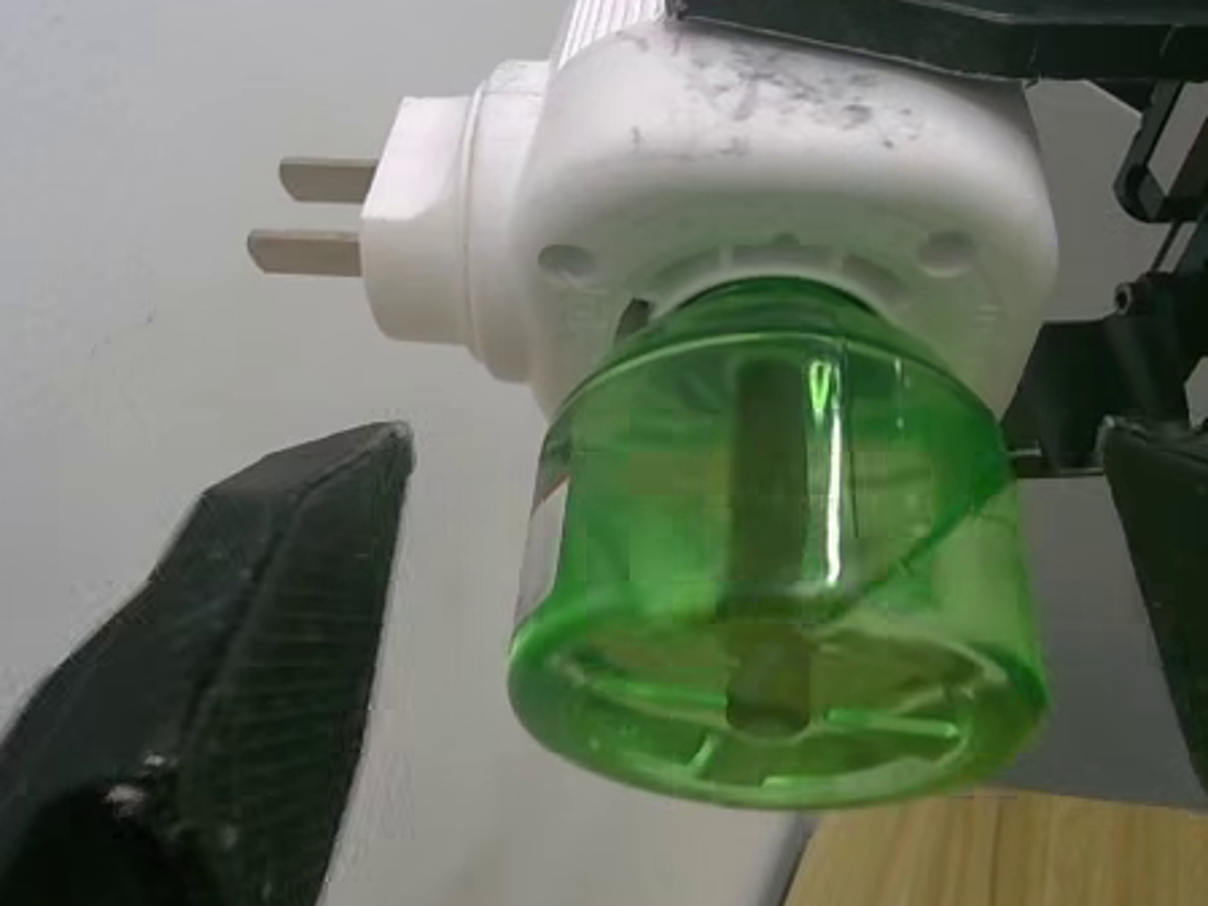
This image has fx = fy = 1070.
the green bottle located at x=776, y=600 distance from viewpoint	0.08 meters
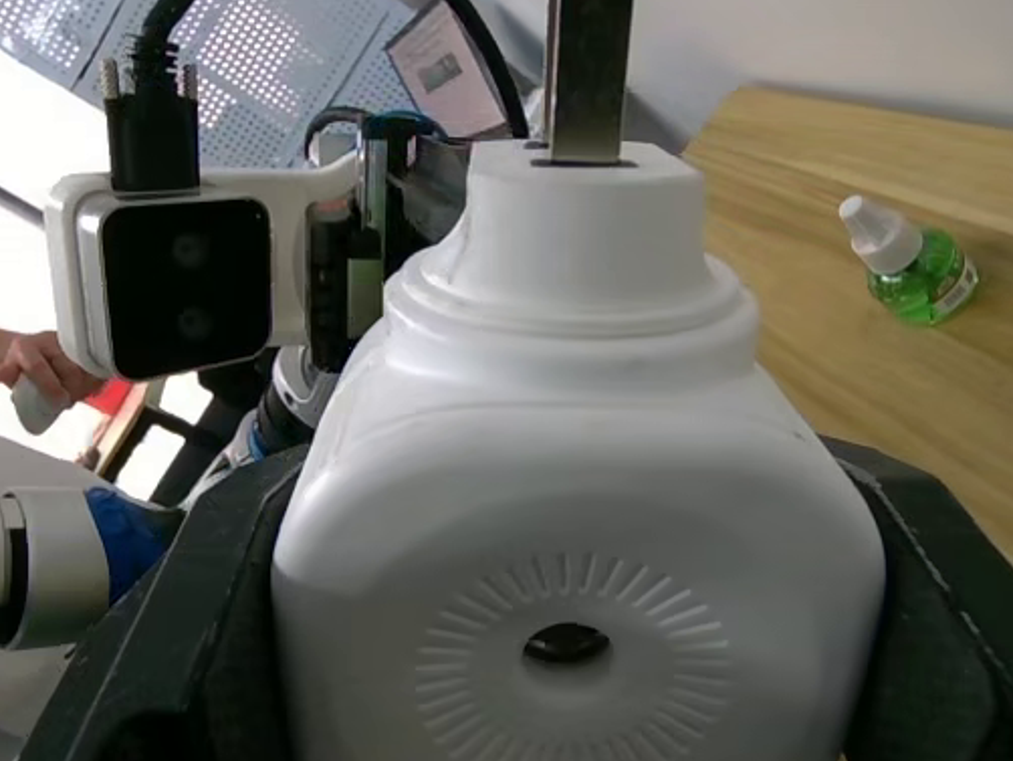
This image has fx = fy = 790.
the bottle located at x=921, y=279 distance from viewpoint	0.43 meters
